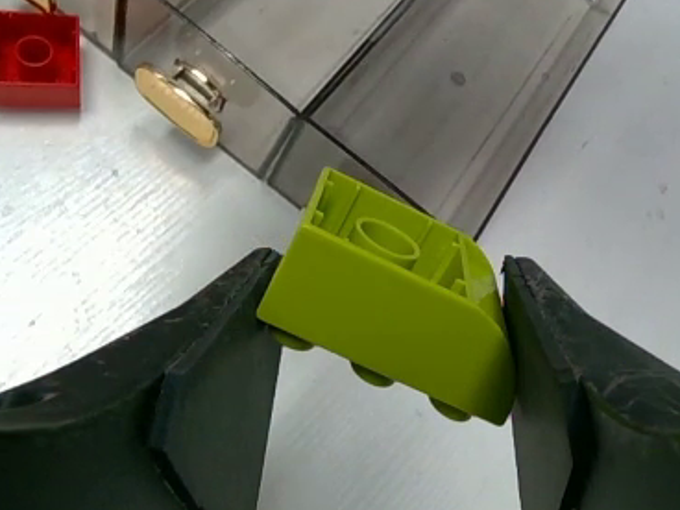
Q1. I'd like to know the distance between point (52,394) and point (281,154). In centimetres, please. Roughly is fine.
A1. About 21 centimetres, straight-line.

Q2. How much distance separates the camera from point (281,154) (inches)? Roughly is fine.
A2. Point (281,154) sits about 11 inches away.

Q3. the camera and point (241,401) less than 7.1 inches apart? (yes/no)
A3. Yes.

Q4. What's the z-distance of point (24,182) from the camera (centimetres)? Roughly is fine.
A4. 29 centimetres, roughly.

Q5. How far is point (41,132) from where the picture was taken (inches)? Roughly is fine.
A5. That's 12 inches.

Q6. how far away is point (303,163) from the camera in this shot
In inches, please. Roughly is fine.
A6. Approximately 11 inches.

